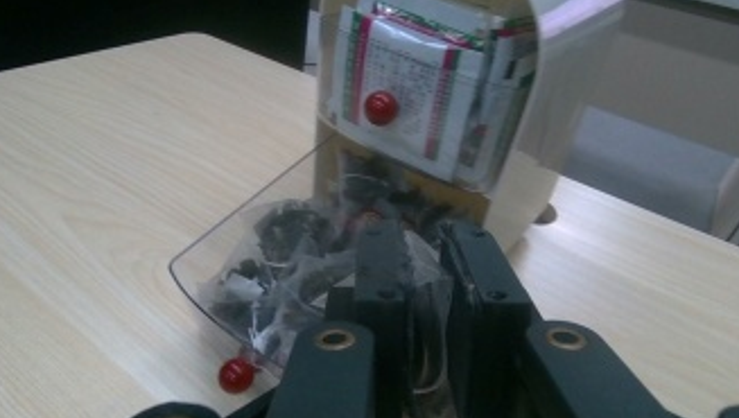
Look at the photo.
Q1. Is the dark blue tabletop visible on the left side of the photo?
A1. The tabletop is light beige, not dark blue.

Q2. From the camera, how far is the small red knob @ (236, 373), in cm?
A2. 23.2 centimeters

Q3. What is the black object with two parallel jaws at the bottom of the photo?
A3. A gripper.

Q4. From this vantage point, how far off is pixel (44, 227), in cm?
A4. 35.3 centimeters

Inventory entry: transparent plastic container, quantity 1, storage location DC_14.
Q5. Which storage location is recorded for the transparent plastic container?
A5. DC_14

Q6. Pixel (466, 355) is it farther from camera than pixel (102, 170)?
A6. nope

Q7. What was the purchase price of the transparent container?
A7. The photo cannot show its price.

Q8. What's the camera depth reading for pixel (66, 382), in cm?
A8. 25.7 centimeters

